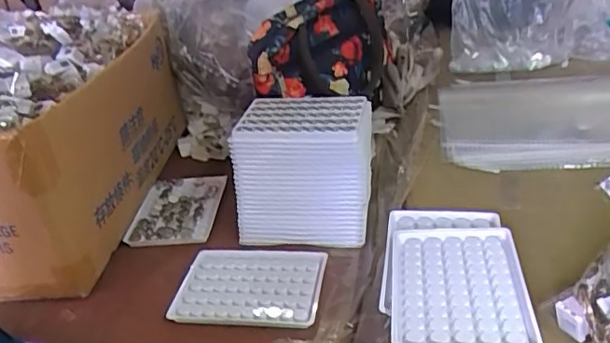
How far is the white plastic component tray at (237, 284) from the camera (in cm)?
51.2
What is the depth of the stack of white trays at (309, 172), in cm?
56.9
